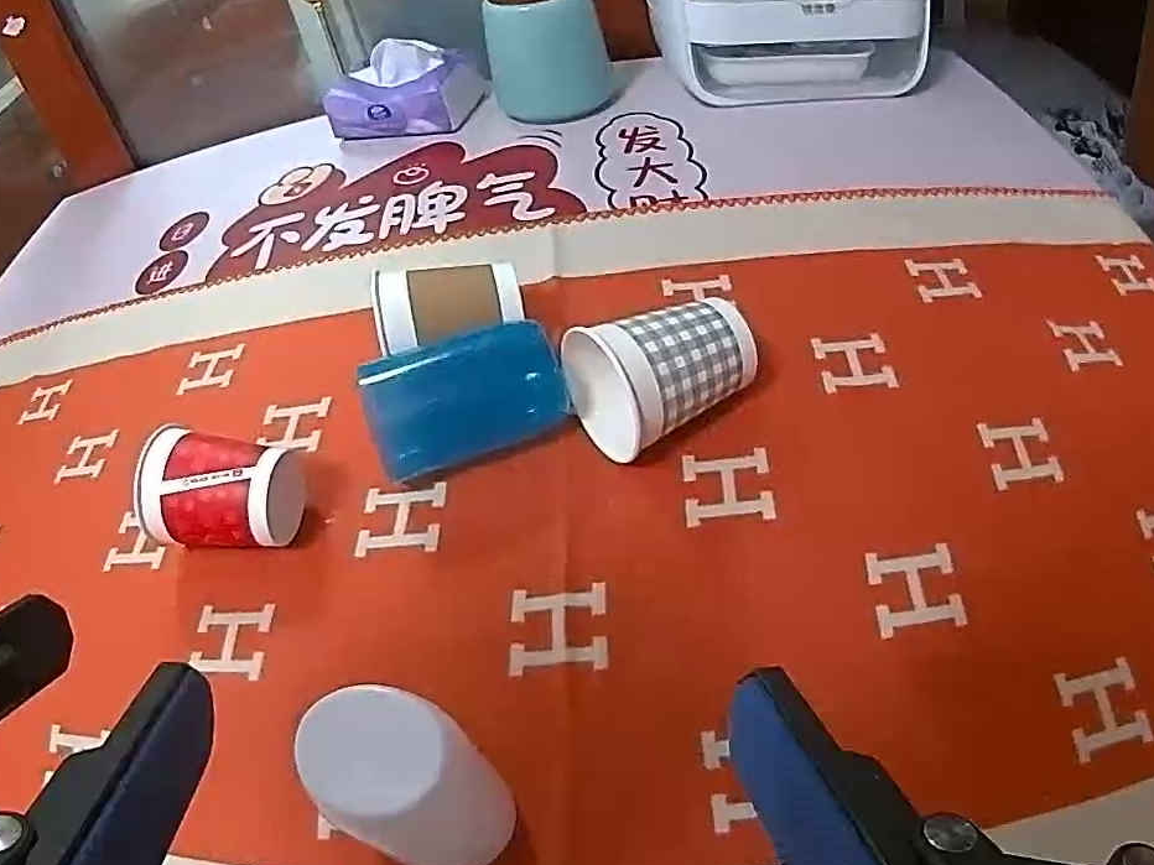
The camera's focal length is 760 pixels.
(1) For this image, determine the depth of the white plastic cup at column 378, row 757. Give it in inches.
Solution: 9.5in
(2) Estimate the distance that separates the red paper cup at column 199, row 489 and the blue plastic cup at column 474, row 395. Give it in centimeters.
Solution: 15.4cm
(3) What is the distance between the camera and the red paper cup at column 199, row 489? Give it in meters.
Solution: 0.387m
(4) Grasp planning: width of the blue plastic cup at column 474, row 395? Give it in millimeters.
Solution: 67mm
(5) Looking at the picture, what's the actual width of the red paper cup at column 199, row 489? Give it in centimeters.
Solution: 5.9cm
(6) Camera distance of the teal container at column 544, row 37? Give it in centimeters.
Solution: 59.1cm
